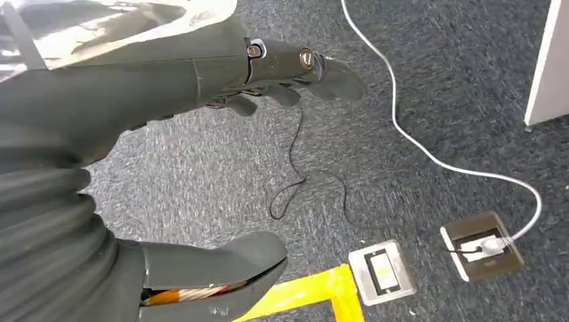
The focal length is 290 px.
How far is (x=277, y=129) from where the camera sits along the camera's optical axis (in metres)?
0.901

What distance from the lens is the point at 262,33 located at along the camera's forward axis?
1.057 meters

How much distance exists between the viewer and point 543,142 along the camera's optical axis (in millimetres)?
650

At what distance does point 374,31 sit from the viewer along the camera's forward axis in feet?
2.960

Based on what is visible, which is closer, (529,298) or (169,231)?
(529,298)

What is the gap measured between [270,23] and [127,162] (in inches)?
29.21

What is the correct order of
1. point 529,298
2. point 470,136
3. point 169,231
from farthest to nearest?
point 169,231, point 470,136, point 529,298

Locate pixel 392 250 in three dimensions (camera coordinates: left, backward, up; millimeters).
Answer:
(-243, -676, -207)

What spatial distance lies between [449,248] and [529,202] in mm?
196

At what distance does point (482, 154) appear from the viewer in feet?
2.238

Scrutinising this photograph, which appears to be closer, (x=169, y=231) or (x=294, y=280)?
(x=294, y=280)

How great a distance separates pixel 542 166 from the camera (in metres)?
0.634

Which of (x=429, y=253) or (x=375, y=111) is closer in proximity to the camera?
(x=429, y=253)

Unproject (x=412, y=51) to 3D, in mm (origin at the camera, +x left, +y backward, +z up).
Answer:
(-358, -835, 326)

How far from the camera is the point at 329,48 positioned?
0.940 metres

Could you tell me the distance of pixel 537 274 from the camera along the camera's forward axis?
575mm

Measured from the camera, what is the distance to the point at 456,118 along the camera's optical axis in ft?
2.396

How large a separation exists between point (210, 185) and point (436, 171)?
0.650 metres

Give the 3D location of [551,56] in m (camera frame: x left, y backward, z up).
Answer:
(-0.404, -0.439, 0.165)

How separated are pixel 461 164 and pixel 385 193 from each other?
0.633 feet

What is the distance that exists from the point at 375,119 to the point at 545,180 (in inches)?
15.88

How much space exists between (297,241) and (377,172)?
27.6 cm

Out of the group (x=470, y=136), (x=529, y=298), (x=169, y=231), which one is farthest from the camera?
(x=169, y=231)
